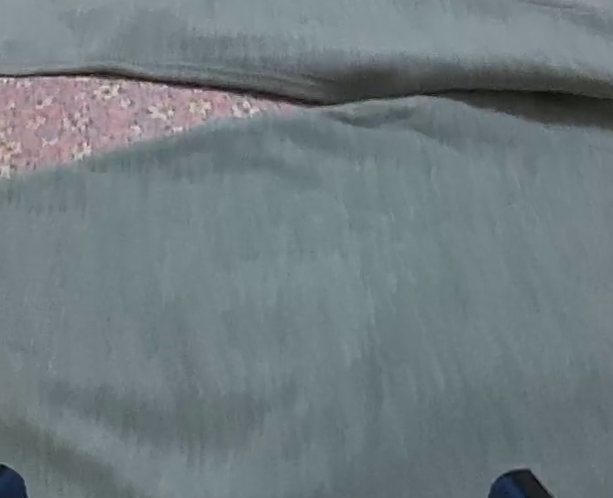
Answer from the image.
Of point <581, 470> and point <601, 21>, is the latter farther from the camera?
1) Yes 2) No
1
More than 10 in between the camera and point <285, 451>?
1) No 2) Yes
1
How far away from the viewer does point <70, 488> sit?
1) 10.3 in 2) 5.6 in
2
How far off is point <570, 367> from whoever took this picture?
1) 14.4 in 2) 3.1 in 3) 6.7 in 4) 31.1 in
3
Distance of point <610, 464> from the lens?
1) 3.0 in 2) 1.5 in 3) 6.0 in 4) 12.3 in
3
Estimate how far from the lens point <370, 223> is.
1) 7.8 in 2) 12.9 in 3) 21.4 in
1
